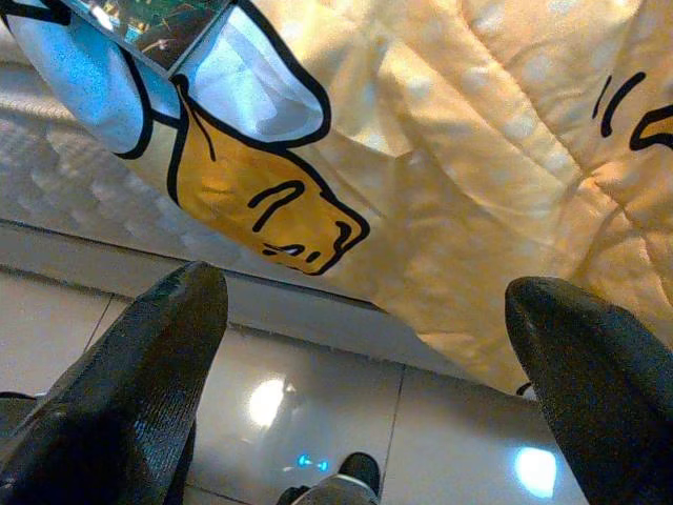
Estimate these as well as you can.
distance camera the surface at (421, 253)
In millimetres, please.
302
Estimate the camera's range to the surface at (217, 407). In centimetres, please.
69.8
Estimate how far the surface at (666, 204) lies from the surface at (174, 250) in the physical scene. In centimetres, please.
44.2
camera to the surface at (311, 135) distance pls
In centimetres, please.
23.8
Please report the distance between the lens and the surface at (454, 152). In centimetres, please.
22.0
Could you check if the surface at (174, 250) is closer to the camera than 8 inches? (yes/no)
no
